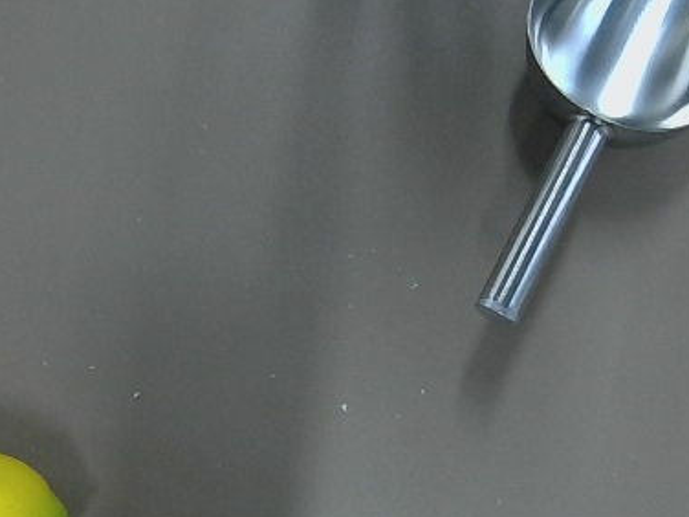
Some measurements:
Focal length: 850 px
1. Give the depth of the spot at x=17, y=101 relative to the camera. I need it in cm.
42.3 cm
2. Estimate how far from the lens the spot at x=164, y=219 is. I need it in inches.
16.2 in
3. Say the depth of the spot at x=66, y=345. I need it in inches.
16.0 in
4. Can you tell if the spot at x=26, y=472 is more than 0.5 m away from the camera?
nope
